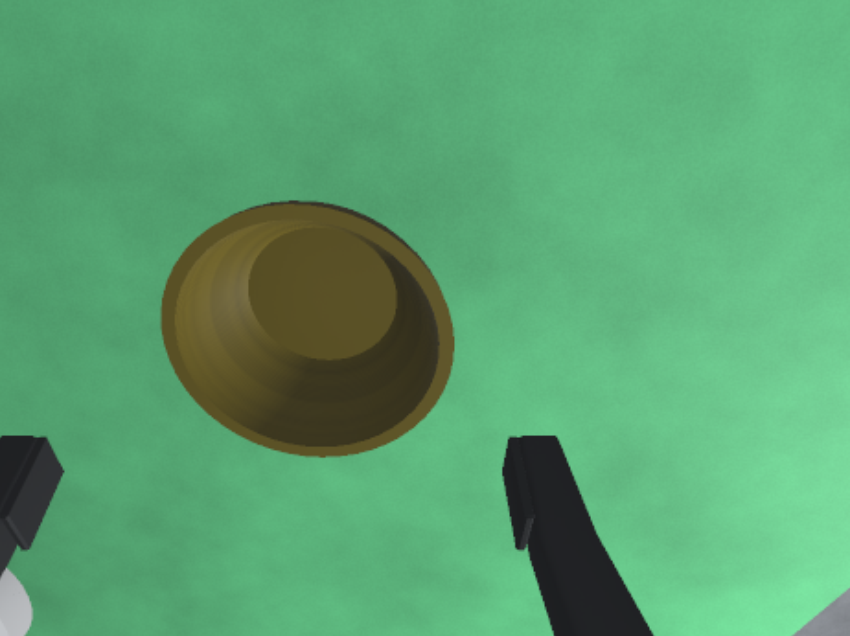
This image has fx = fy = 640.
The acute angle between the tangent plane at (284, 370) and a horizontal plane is 56°.
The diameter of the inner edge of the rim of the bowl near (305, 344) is 2.9 inches.
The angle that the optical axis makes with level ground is 60°.
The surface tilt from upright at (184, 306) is 16°.
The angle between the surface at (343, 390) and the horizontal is 59°.
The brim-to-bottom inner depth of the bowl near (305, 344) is 1.1 inches.
